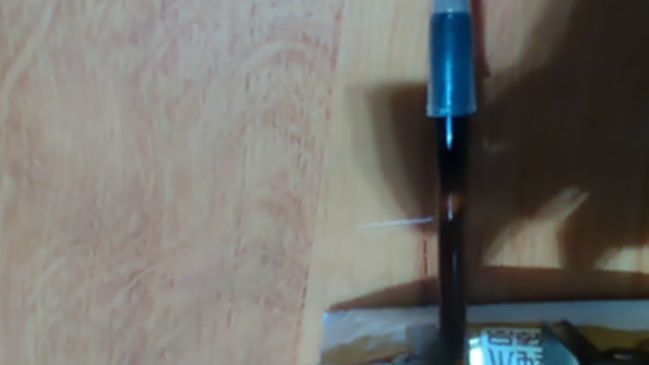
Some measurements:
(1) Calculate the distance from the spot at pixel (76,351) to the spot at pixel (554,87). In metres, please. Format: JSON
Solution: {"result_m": 0.19}
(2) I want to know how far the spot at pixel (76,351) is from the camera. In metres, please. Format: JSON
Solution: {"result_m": 0.30}
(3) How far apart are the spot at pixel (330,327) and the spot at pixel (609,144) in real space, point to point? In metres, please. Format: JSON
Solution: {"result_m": 0.10}
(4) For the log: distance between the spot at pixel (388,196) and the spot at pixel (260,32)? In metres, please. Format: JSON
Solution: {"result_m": 0.06}
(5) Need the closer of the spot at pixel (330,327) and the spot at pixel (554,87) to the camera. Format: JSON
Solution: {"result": "spot at pixel (554,87)"}
